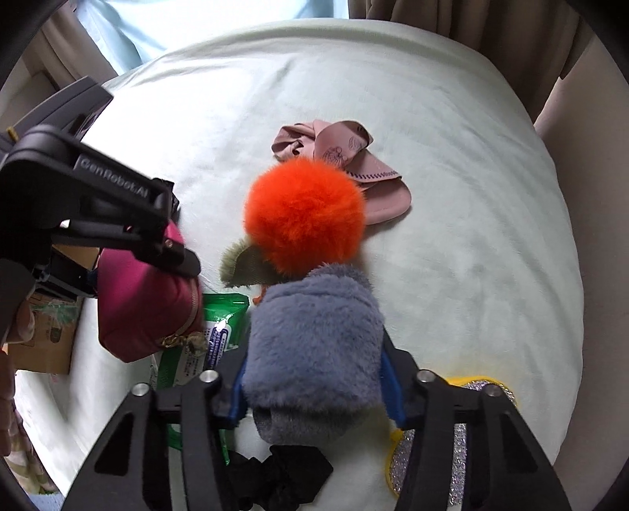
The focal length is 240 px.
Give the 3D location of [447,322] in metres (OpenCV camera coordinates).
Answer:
(0.087, 0.036, 0.141)

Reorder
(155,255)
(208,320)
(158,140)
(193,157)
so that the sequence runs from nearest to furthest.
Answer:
(155,255), (208,320), (193,157), (158,140)

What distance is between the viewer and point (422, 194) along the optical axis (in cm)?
17.4

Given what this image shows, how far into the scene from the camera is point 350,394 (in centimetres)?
7.6

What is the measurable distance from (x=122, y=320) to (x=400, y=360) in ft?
0.422

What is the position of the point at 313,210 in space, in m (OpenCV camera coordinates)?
(-0.001, -0.026, 0.108)

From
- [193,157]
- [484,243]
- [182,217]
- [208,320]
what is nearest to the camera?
[208,320]

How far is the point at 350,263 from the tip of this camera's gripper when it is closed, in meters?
0.055

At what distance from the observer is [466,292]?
0.145 m

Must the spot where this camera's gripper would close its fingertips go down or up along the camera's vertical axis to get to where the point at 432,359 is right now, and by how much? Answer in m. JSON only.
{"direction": "down", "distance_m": 0.022}

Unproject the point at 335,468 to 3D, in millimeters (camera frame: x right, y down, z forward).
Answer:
(13, 127, 114)

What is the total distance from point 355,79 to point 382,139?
0.128 m

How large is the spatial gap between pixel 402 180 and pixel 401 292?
9.2cm

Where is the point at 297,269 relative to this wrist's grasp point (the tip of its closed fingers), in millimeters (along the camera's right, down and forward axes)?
(-10, -36, -6)

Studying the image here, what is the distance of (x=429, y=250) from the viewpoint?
0.159 m

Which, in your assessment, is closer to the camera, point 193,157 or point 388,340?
point 388,340

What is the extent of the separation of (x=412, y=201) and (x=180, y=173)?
0.220 meters

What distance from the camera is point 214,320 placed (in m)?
0.135

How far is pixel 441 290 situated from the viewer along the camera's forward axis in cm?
14.9

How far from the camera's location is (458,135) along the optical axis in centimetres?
19.4

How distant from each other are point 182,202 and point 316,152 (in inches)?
5.08

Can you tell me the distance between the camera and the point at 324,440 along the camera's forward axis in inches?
3.21

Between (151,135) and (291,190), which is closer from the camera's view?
(291,190)

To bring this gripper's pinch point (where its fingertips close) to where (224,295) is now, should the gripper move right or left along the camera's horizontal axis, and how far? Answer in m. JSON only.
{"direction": "left", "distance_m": 0.058}

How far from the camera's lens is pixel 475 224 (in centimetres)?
16.1

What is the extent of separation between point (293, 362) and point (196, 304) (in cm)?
7.5

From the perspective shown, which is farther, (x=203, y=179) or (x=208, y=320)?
(x=203, y=179)
